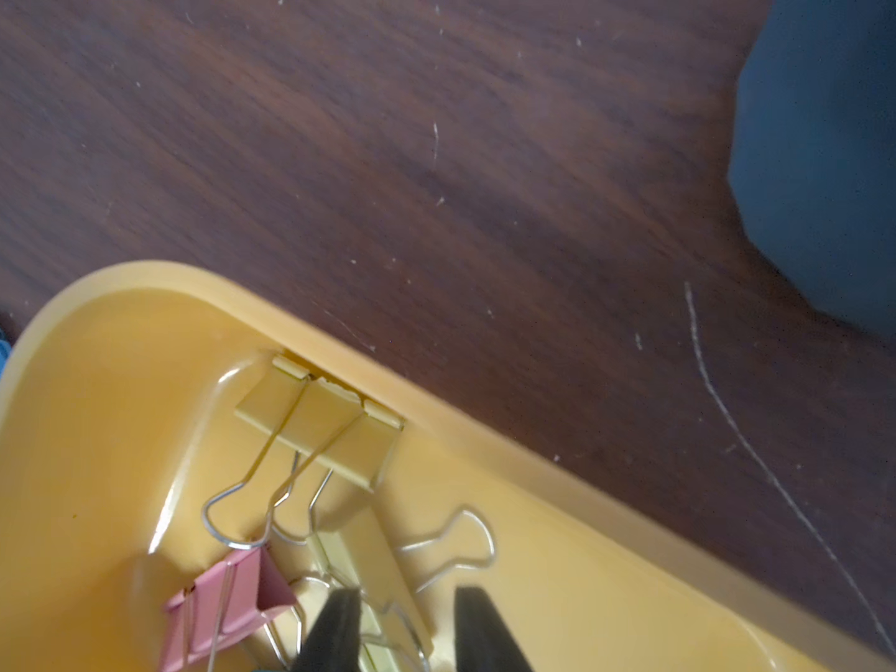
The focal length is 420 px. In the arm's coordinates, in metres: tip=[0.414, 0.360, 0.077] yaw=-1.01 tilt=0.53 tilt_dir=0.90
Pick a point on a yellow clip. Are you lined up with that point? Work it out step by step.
Yellow clip: at (369, 562)
Going straight down, the gripper lands at: (419, 538)
Gap right in the picture ≈ -0.016 m
Gap up in the picture ≈ -0.007 m
Picture right, in the arm's axes = (cos(yaw), sin(yaw)) = (cos(-1.01), sin(-1.01)) = (0.532, -0.847)
Picture up, in the arm's axes = (-sin(yaw), cos(yaw)) = (0.847, 0.532)
Move = gap right · picture right + gap up · picture up = -0.016 · (0.532, -0.847) + (-0.007) · (0.847, 0.532) = (-0.014, 0.010) m
New position = tip + move = (0.414, 0.360) + (-0.014, 0.010) = (0.400, 0.370) m
Length of the move = √((-0.014)² + 0.010²) = 0.017 m
Lined up (within 0.02 m)? 0.017 < 0.02, so yes
